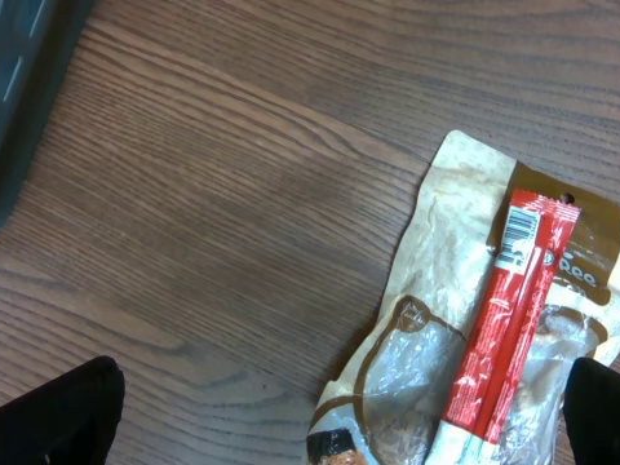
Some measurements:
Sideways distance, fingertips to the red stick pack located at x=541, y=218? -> right: 10.4 cm
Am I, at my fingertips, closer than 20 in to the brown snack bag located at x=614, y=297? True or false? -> true
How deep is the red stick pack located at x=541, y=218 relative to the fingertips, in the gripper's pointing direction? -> 12.5 cm
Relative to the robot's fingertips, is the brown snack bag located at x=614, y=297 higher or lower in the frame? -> higher
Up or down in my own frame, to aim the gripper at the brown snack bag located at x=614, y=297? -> down
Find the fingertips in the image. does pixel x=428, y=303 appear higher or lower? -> higher
